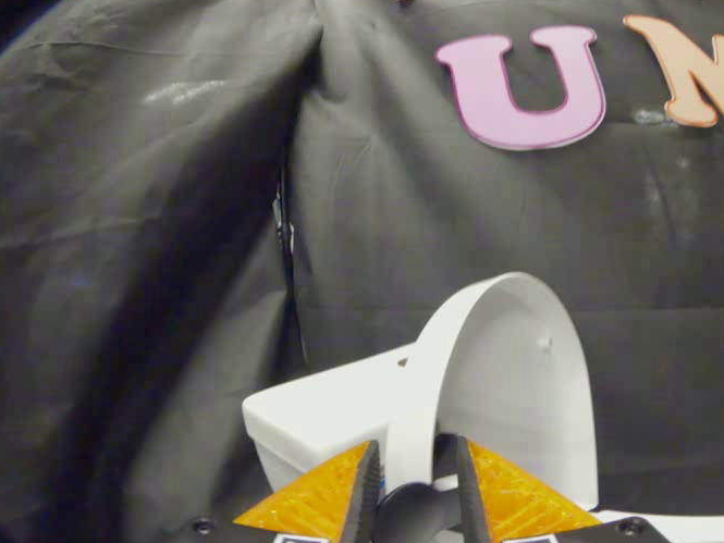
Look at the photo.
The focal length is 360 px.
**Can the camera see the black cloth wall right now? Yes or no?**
yes

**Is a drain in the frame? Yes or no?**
no

